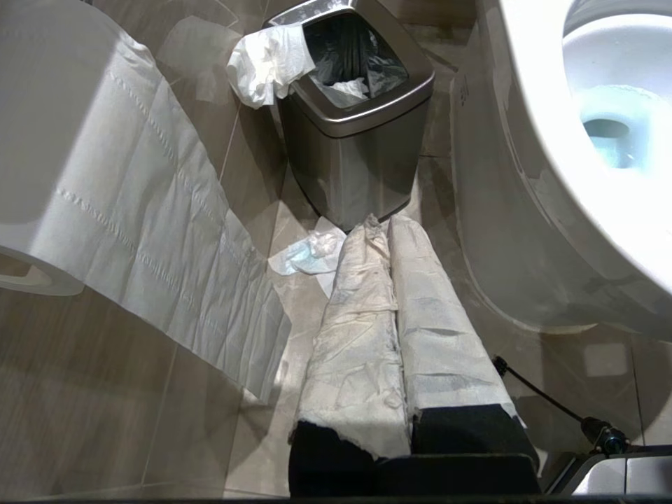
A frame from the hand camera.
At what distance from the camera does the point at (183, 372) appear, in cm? around 50.0 centimeters
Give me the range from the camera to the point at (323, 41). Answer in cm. around 68.4 centimeters
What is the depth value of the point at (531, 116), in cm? around 40.4 centimeters
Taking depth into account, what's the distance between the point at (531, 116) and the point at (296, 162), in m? around 0.402 meters
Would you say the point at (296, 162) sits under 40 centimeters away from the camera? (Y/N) N
